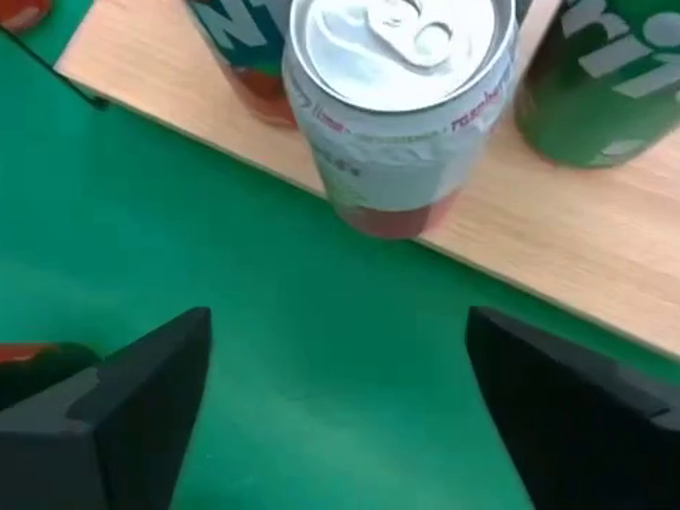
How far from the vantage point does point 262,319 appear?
273 millimetres

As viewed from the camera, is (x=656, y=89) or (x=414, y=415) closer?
(x=656, y=89)

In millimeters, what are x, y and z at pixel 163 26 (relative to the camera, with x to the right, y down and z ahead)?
(-104, -135, 261)

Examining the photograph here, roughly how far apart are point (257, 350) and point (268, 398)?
2.8cm

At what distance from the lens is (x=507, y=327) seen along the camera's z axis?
92 millimetres

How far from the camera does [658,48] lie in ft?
0.43

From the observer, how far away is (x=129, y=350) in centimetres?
7.6

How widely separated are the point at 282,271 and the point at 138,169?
0.12 metres

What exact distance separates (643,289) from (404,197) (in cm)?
13.1

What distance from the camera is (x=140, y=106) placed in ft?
0.83

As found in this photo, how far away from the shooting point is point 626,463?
64 mm

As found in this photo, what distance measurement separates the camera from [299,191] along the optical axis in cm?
28.4

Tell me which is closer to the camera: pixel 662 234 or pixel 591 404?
pixel 591 404

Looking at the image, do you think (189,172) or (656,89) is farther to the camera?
(189,172)

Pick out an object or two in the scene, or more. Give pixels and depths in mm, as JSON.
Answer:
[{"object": "silver-topped can", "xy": [401, 105], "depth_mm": 113}, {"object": "green can", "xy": [629, 78], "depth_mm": 147}]

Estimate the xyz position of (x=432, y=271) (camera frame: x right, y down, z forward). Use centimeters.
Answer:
(5.3, 0.9, 26.9)

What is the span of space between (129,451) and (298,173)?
7.36 inches

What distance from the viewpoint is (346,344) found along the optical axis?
0.27 metres
